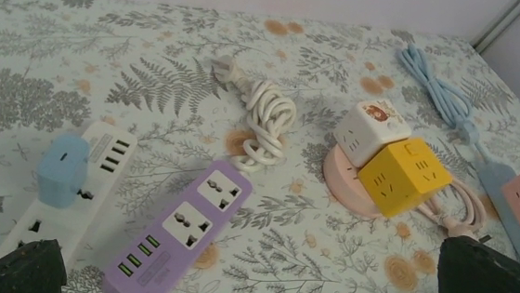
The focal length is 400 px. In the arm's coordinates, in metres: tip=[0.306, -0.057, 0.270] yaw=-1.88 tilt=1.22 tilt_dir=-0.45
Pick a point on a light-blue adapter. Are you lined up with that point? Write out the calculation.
Light-blue adapter: pixel (62, 169)
Where the gripper would land if lowered vertically: below the picture
Offset right in the picture ≈ -0.078 m
Offset up in the picture ≈ 0.137 m
Picture right, in the arm's axes = (cos(yaw), sin(yaw)) = (cos(-1.88), sin(-1.88)) = (-0.304, -0.953)
Picture up, in the arm's axes = (-sin(yaw), cos(yaw)) = (0.953, -0.304)
Move = offset right × picture right + offset up × picture up = -0.078 × (-0.304, -0.953) + 0.137 × (0.953, -0.304) = (0.154, 0.033) m
Target = tip + move = (0.306, -0.057) + (0.154, 0.033) = (0.460, -0.024) m
Length of the move = √(0.154² + 0.033²) = 0.157 m
Lined up (within 0.02 m)? 0.157 ≥ 0.02, so no
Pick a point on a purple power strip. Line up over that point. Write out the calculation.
Purple power strip: pixel (179, 233)
Where the gripper would land if lowered vertically: below the picture
Offset right in the picture ≈ 0.022 m
Offset up in the picture ≈ 0.124 m
Picture right, in the arm's axes = (cos(yaw), sin(yaw)) = (cos(-1.88), sin(-1.88)) = (-0.304, -0.953)
Picture up, in the arm's axes = (-sin(yaw), cos(yaw)) = (0.953, -0.304)
Move = offset right × picture right + offset up × picture up = 0.022 × (-0.304, -0.953) + 0.124 × (0.953, -0.304) = (0.111, -0.059) m
Target = tip + move = (0.306, -0.057) + (0.111, -0.059) = (0.417, -0.116) m
Length of the move = √(0.111² + (-0.059)²) = 0.126 m
Already lined up (within 0.02 m)? 0.126 ≥ 0.02, so no
